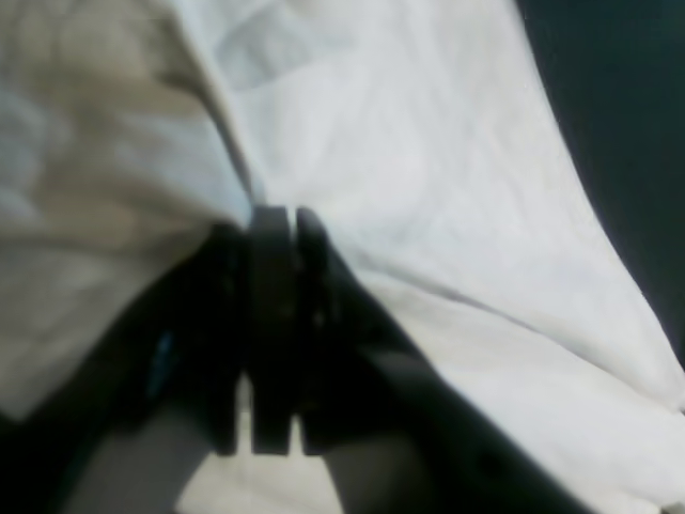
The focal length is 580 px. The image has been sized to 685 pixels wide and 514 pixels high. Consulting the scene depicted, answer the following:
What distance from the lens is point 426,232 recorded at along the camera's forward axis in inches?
7.58

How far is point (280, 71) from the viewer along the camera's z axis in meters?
0.152

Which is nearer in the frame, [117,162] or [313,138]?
[117,162]

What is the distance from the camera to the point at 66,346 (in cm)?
11.0

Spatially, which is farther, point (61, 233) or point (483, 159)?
point (483, 159)

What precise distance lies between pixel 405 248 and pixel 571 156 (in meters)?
0.126

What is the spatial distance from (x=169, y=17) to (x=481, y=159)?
133 millimetres

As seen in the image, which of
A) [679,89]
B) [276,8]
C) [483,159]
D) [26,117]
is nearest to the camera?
[26,117]

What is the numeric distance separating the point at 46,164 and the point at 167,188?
24 mm

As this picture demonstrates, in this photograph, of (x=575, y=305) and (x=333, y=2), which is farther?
(x=575, y=305)

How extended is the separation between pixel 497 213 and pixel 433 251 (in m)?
0.046

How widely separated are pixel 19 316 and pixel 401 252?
0.367 ft

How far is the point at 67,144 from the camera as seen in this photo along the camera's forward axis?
0.360ft

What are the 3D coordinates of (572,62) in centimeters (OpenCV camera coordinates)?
(9.8, -8.4, 27.0)

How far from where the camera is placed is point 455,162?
0.212 m

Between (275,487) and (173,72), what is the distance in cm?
11.3

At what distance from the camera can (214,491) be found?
0.147 metres

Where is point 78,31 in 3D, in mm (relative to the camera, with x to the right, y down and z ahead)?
(-53, -45, 111)

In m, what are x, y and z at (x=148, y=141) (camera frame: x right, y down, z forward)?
(-0.041, -0.024, 0.119)

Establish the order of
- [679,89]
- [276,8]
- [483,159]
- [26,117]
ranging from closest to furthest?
1. [26,117]
2. [276,8]
3. [483,159]
4. [679,89]

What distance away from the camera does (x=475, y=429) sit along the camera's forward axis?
6.9 cm

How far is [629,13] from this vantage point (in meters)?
0.309

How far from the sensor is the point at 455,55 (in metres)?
0.208
